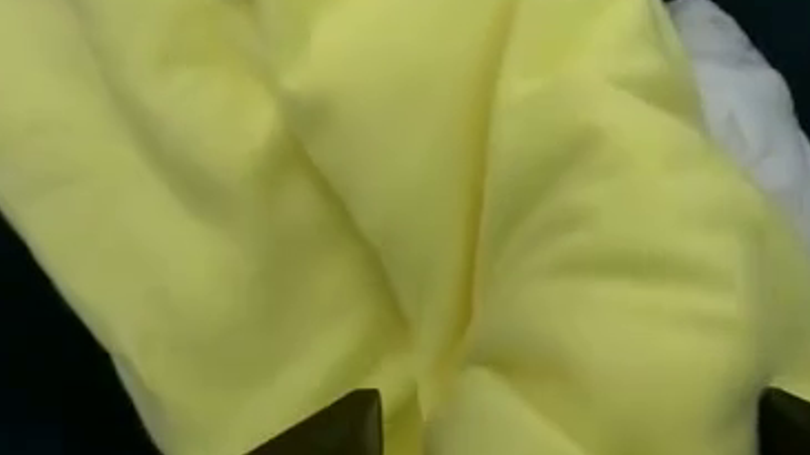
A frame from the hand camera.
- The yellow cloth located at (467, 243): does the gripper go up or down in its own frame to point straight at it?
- It's up.
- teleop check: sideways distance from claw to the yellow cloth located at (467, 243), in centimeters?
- That's 1.4 centimeters left.
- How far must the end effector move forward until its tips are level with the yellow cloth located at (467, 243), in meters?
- Looks like 0.013 meters.
